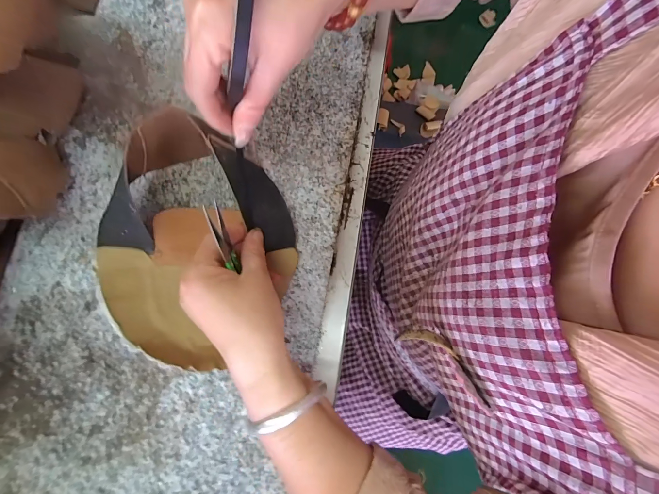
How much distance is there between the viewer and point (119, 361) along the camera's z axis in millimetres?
278

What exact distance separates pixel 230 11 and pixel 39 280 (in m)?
0.295

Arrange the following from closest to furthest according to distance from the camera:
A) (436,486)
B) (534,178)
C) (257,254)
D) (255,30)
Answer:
(534,178)
(255,30)
(257,254)
(436,486)

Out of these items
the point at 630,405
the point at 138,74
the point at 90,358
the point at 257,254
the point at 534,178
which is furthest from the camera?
the point at 138,74

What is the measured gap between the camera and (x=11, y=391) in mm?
274

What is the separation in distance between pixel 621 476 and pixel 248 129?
269 millimetres

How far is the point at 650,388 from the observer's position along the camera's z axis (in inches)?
4.46

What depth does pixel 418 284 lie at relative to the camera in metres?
0.270

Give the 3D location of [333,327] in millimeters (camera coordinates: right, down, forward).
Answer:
(4, 81, 306)

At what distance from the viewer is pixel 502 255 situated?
0.161 metres

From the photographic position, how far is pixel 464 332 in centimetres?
17.9

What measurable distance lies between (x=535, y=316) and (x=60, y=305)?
1.234 feet

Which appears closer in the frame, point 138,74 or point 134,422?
point 134,422

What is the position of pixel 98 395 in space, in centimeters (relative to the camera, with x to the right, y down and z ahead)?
(-20.7, 13.3, 27.3)

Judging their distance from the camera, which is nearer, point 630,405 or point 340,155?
point 630,405

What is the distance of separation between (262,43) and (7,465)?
404 millimetres

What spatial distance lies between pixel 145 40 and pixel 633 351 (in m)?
0.458

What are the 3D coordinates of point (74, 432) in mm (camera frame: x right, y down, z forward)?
(-225, 163, 269)

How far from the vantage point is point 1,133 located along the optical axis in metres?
0.239

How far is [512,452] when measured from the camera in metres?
0.173

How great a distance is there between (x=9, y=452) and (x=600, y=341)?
43.9 cm

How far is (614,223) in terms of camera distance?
0.136m

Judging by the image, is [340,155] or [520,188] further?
[340,155]
